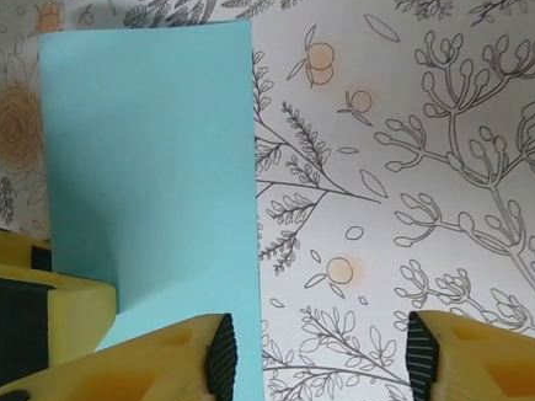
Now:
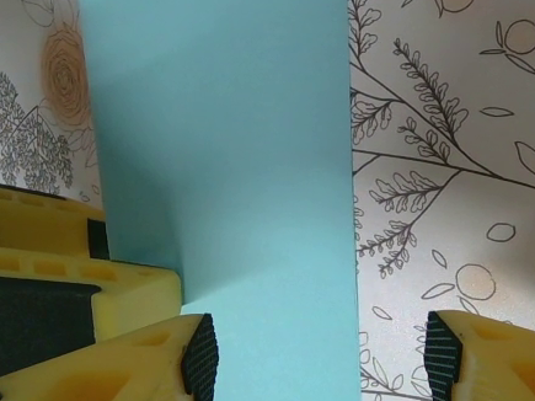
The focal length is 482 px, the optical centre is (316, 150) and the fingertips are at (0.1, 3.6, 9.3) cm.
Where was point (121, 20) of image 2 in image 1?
[75, 82]
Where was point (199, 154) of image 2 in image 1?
[136, 187]
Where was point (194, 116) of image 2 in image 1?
[133, 157]
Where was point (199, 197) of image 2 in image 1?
[135, 222]
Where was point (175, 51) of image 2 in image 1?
[119, 106]
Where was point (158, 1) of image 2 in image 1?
[107, 69]
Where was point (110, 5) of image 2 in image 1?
[68, 70]
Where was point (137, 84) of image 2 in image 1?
[86, 131]
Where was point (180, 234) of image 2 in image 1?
[117, 253]
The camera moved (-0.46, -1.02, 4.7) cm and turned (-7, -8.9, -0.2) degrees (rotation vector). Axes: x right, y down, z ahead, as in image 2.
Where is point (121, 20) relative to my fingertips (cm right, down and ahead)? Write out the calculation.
In image 1: (75, 82)
Lens distortion: small
Corrected for the turn = (75, 82) rotated by (7, 8.9, 0.2) degrees = (158, 26)
Shift in x = 158 − 121 = 37 px
Pixels from centre = 158 − 316 = -158 px
Depth = (focal length × move right − pixels from centre × move ahead) / shift = (482 × (-0.46) − (-158) × 4.7) / 37 = (-221.72 − (-742.6)) / 37 = 520.88 / 37 = 14.1 cm
Right of the camera = (x − centre x) × depth / focal length = (121 − 316) × 14.1 / 482 = -5.7 cm
Down from the camera = (y − centre y) × depth / focal length = (20 − 150) × 14.1 / 482 = -3.8 cm
Offset = (right, down, depth) − fingertips = (-5.7, -3.8, 14.1) − (0.1, 3.6, 9.3) = (-5.8, -7.4, 4.8) cm
Between the fingers? no
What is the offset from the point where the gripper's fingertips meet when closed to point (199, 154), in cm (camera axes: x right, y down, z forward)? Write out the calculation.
In image 1: (136, 187)
Lens distortion: small
Corrected for the turn = (136, 187) rotated by (7, 8.9, 0.2) degrees = (218, 127)
Shift in y = 127 − 154 = -27 px
Pixels from centre = 127 − 150 = -23 px
Depth = (focal length × move down − pixels from centre × move ahead) / shift = (482 × (-1.02) − (-23) × 4.7) / (-27) = (-491.64 − (-108.1)) / (-27) = -383.54 / (-27) = 14.2 cm
Right of the camera = (x − centre x) × depth / focal length = (199 − 316) × 14.2 / 482 = -3.4 cm
Down from the camera = (y − centre y) × depth / focal length = (154 − 150) × 14.2 / 482 = 0.1 cm
Offset = (right, down, depth) − fingertips = (-3.4, 0.1, 14.2) − (0.1, 3.6, 9.3) = (-3.5, -3.5, 4.9) cm
Between the fingers? no
